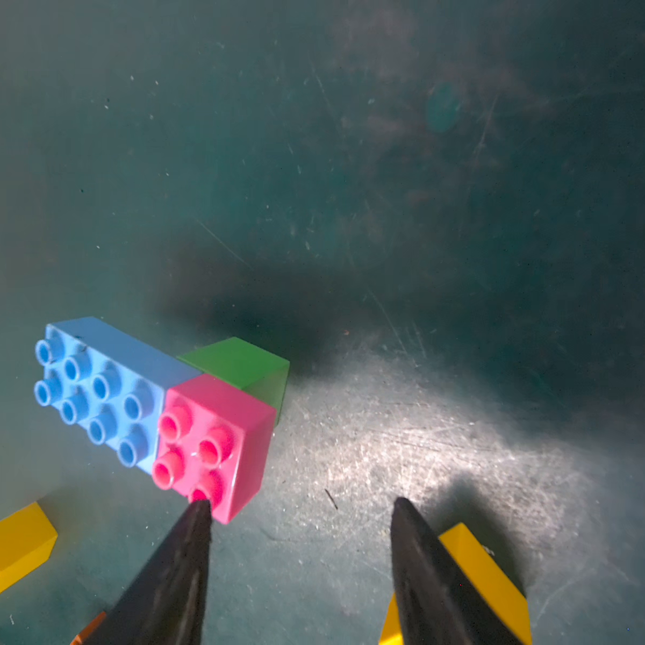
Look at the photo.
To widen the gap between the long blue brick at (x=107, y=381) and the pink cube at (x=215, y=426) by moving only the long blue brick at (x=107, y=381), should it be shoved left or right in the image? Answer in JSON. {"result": "left"}
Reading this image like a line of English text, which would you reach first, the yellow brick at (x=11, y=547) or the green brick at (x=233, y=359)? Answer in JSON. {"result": "the yellow brick"}
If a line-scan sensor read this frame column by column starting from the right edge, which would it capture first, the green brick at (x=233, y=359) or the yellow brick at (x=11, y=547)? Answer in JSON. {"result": "the green brick"}
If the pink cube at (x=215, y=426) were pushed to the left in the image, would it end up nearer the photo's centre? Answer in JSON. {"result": "no"}
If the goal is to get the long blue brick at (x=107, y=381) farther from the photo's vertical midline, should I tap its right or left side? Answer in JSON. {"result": "right"}
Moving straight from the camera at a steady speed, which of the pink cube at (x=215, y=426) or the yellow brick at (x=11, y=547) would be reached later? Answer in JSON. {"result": "the yellow brick"}
